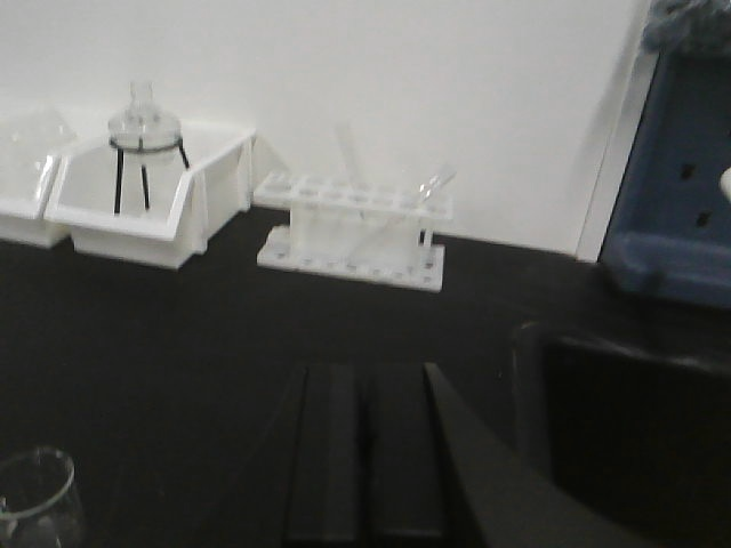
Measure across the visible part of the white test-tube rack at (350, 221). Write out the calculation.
True span ~ 10.2 cm
Endpoints: (342, 277), (355, 188)
Span in pixels = sqrt((355 - 342)**2 + (277 - 188)**2) = 90 px
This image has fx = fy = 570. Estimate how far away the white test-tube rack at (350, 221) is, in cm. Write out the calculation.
Distance = focal length * true span / span in pixels = 570 * 10.2 / 90 = 64.6 cm
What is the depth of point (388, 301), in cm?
61.5
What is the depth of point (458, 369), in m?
0.53
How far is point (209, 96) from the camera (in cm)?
75.8
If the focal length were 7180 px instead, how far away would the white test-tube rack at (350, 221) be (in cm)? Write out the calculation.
Distance = focal length * true span / span in pixels = 7180 * 10.2 / 90 = 813.7 cm
